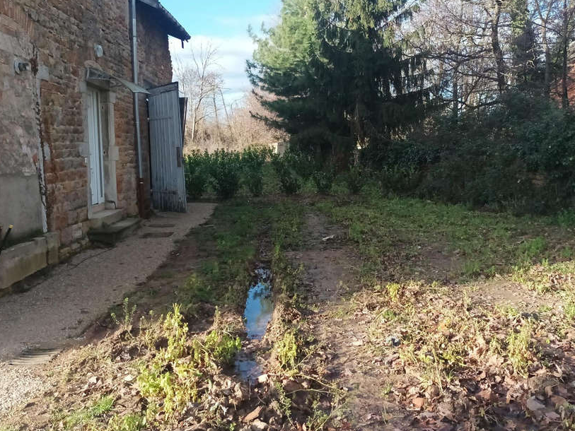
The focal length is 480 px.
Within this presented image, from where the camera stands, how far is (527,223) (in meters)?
8.59

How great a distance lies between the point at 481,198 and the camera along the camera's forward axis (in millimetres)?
10599

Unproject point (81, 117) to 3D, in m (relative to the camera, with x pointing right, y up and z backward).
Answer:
(-3.02, 1.45, -7.03)

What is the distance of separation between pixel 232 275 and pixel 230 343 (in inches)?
89.7

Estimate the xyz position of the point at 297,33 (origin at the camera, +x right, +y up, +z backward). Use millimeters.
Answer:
(396, 7268, -18605)

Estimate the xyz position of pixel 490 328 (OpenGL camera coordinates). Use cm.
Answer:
(173, -96, -407)

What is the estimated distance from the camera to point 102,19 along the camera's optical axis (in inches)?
306

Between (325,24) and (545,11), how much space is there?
693cm

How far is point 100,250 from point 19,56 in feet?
9.73

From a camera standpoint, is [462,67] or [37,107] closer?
[37,107]

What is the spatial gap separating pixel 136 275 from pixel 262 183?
973 cm

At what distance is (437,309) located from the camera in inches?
181

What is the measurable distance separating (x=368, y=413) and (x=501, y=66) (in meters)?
11.9

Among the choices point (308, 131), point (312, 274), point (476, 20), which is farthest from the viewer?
point (308, 131)

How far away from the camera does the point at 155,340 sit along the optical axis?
3.92m

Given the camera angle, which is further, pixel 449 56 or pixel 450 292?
pixel 449 56

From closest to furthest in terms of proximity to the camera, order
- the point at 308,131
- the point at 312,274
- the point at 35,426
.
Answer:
the point at 35,426 < the point at 312,274 < the point at 308,131

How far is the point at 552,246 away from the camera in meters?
6.91

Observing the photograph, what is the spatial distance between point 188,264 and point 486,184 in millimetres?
7036

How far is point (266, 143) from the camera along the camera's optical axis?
30127 mm

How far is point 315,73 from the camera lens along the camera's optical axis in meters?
15.9

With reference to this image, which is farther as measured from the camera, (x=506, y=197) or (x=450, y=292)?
(x=506, y=197)

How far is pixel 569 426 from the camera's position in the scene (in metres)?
2.75
